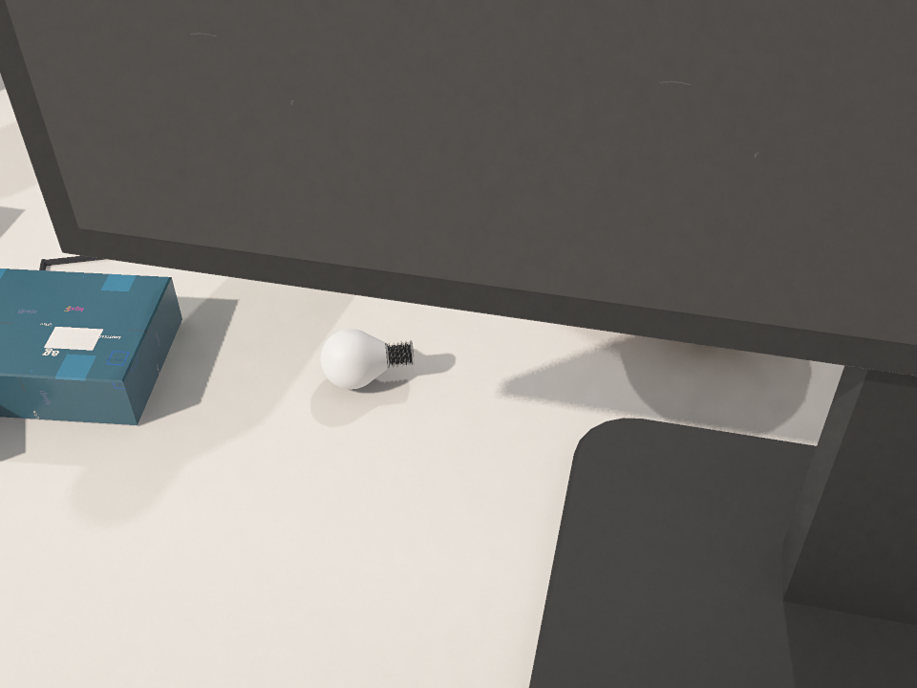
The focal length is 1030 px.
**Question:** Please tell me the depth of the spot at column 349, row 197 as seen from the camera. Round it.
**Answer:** Around 28 cm

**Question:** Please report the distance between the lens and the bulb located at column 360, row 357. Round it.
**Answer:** Around 44 cm

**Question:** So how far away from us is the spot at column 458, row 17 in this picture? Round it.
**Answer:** Around 23 cm

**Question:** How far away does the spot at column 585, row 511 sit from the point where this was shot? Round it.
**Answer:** Around 40 cm

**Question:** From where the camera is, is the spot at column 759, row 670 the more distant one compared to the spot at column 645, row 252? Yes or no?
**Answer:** Yes

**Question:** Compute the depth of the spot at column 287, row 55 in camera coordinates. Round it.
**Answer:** Around 25 cm

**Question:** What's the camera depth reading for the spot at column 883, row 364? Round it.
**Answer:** Around 27 cm

